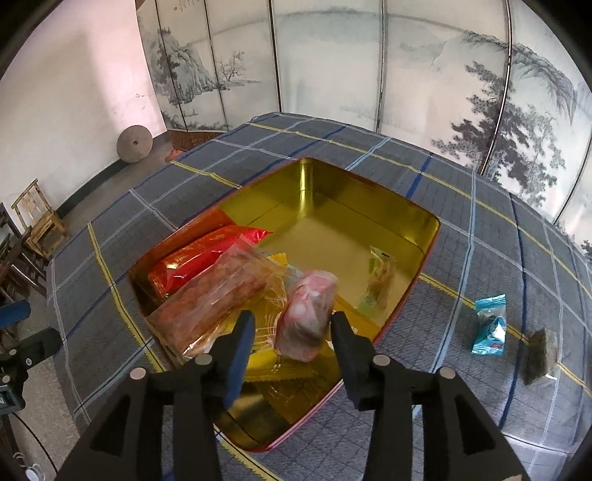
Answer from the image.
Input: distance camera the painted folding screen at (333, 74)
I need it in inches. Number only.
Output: 29.1
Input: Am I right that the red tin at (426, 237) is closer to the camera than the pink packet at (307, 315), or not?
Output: Nope
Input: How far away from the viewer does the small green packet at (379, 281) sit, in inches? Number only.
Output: 7.3
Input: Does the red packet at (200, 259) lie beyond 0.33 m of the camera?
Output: Nope
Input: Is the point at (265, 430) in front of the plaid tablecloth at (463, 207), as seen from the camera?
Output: Yep
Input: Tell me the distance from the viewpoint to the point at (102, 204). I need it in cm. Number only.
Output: 160.5
